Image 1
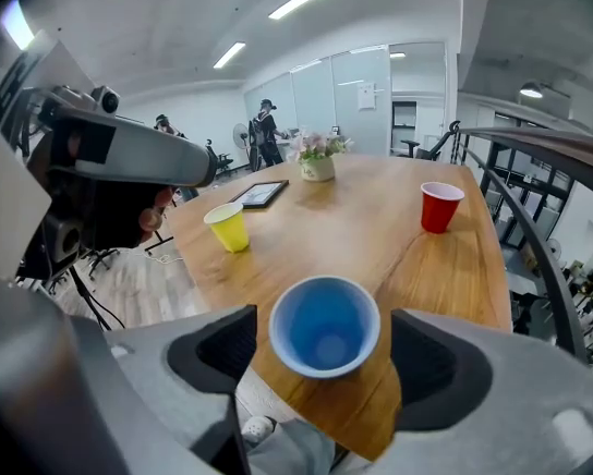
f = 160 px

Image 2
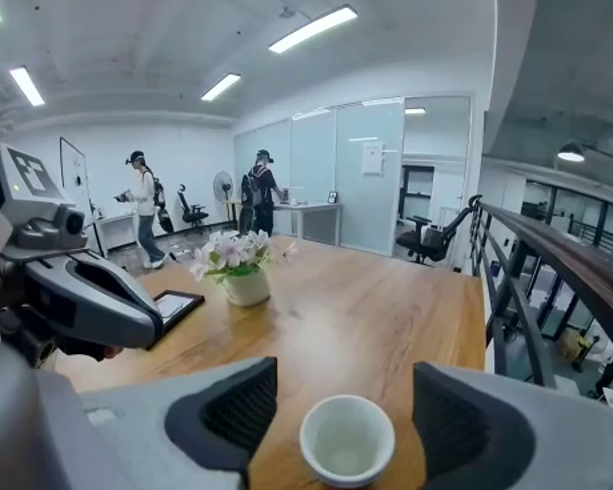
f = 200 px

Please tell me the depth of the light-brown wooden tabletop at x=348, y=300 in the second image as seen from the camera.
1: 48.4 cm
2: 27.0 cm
1
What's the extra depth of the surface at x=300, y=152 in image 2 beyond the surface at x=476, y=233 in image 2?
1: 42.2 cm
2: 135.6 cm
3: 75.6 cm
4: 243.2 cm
2
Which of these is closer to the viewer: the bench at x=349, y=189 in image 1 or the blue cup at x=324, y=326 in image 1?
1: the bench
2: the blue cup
2
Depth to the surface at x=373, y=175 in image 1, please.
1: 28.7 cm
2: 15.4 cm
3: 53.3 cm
3
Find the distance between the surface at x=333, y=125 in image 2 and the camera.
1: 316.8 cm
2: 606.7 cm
1
